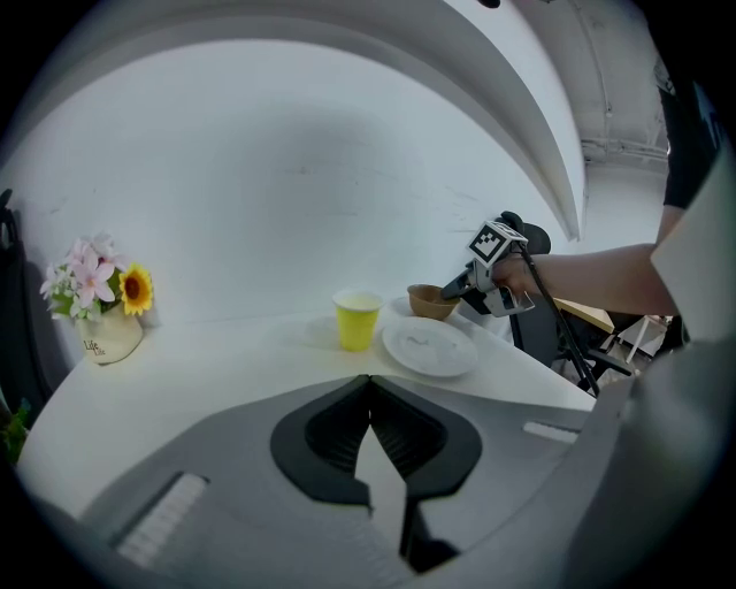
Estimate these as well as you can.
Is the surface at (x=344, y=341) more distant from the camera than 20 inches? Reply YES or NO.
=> NO
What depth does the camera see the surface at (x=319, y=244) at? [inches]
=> 12.3 inches
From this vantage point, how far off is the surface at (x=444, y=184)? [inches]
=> 15.2 inches
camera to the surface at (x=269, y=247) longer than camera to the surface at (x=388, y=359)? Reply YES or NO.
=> YES
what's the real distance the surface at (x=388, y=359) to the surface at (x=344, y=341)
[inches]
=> 2.7 inches
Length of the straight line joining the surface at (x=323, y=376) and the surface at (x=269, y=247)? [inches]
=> 9.1 inches
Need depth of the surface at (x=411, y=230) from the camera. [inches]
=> 15.4 inches
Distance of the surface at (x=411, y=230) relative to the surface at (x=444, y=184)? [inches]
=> 6.5 inches
